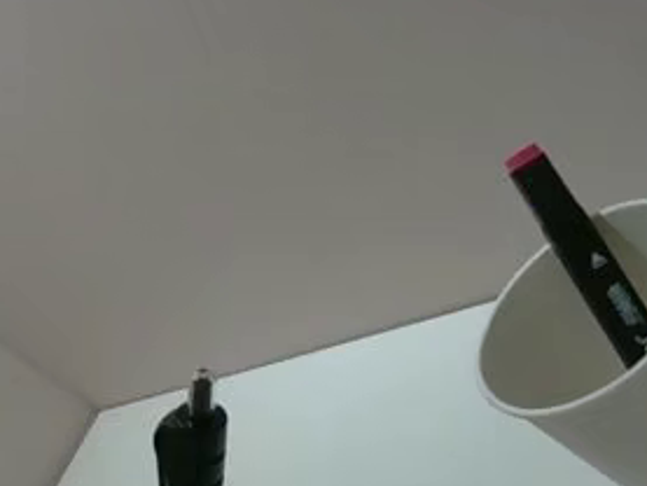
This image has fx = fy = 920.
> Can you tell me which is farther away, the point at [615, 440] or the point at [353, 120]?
the point at [353, 120]
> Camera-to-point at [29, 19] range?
20.8 inches
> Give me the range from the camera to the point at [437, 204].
21.4 inches
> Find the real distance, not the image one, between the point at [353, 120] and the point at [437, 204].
2.9 inches
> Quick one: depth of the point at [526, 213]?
20.8 inches
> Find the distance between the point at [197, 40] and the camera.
19.6 inches
